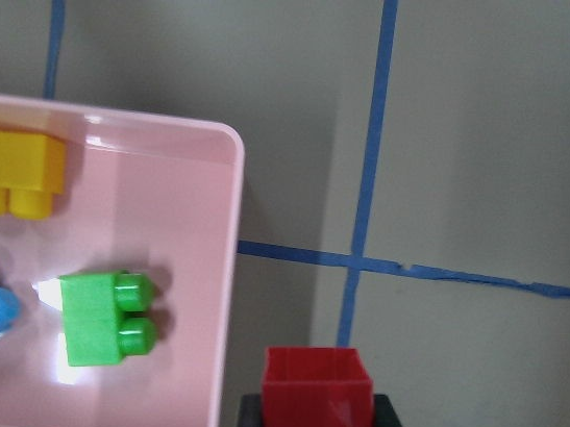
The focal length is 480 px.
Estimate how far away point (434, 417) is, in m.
0.367
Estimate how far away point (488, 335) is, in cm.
36.1
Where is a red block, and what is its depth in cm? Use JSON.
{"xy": [316, 402], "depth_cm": 13.4}
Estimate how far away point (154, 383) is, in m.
0.369
